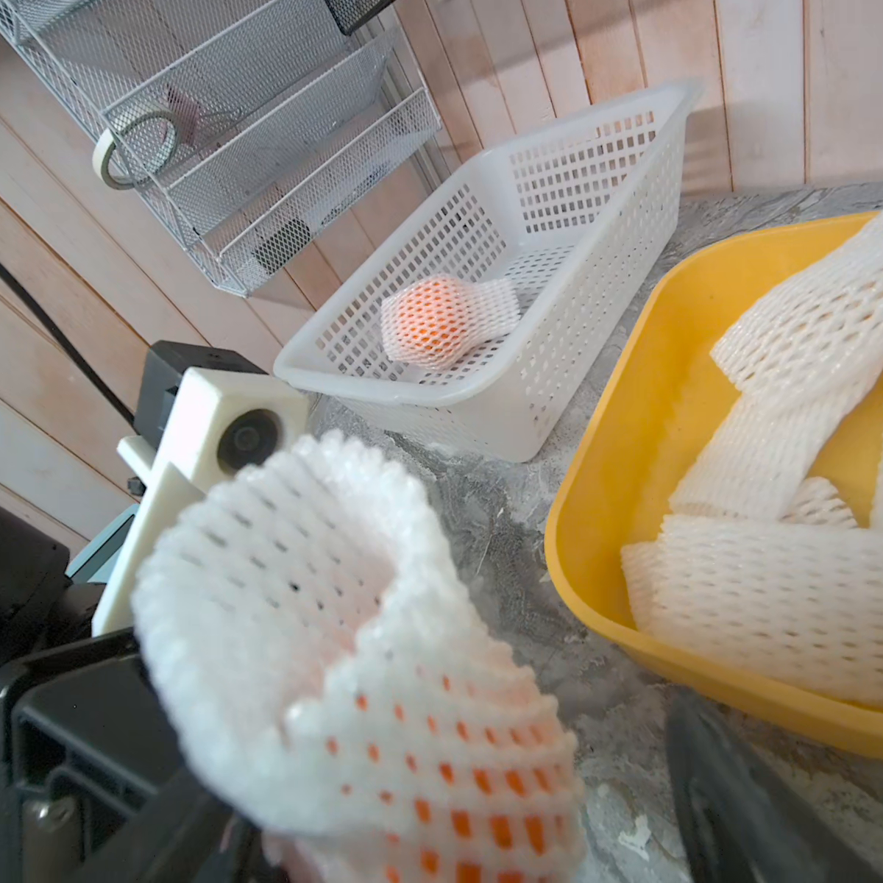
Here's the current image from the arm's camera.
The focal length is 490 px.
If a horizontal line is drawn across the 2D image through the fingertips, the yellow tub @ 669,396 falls above it.
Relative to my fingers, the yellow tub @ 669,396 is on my right.
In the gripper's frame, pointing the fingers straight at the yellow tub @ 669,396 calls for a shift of 117 millimeters to the right and 29 millimeters down.
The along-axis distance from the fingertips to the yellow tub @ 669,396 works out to 223 millimeters.
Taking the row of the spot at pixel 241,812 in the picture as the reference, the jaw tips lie above it.
